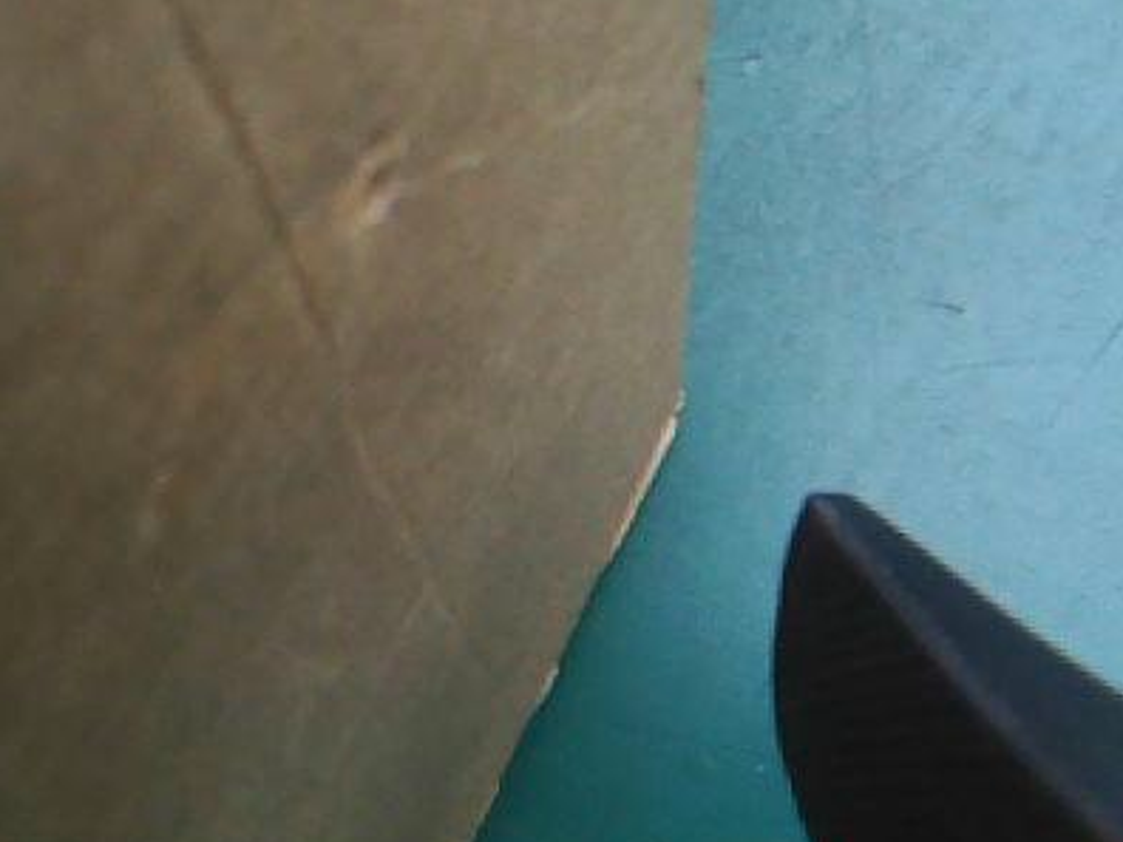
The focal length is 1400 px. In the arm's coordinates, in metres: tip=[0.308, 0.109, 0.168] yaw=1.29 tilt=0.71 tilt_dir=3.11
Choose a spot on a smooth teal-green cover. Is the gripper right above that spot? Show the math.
Smooth teal-green cover: at (1002, 242)
Where the gripper would land: (531, 639)
Offset right in the image ≈ 0.072 m
Offset up in the image ≈ 0.057 m
Image right, in the arm's axes = (cos(yaw), sin(yaw)) = (cos(1.29), sin(1.29)) = (0.277, 0.961)
Image up, in the arm's axes = (-sin(yaw), cos(yaw)) = (-0.961, 0.277)
Move = offset right · image right + offset up · image up = 0.072 · (0.277, 0.961) + 0.057 · (-0.961, 0.277) = (-0.035, 0.085) m
Goal = tip + move = (0.308, 0.109) + (-0.035, 0.085) = (0.273, 0.194) m
Distance to move = √((-0.035)² + 0.085²) = 0.092 m
Lined up (within 0.02 m)? 0.092 ≥ 0.02, so no
